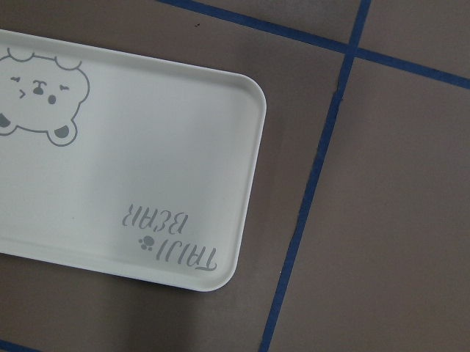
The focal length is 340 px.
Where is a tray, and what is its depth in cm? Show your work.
Location: (129, 150)
Endpoints: (95, 270), (135, 55)
Size in pixels = sqrt((135 - 95)**2 + (270 - 55)**2) = 219 px
Actual size ~ 22.6 cm
Depth = focal length * actual size / size in pixels = 340 * 22.6 / 219 = 35.1 cm
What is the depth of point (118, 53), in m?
0.347
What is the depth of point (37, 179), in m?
0.354
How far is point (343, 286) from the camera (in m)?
0.357
